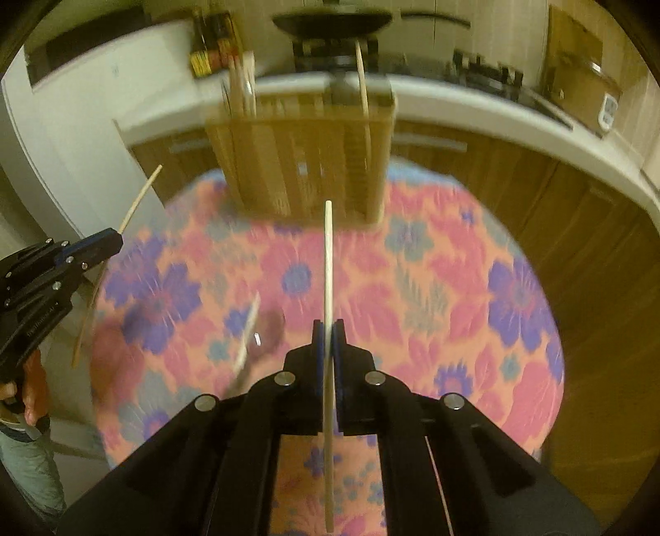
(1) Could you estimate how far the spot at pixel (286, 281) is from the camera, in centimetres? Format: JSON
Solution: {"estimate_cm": 25.9}
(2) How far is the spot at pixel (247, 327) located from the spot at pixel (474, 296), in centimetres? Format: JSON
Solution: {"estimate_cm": 23.5}
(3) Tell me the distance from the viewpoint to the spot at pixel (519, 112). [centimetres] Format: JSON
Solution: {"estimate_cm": 29.6}
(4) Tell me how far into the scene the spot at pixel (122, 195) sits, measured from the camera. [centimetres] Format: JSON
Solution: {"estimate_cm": 46.5}
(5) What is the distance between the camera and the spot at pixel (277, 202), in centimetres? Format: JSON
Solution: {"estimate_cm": 27.8}
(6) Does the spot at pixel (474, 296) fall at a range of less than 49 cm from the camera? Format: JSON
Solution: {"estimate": true}
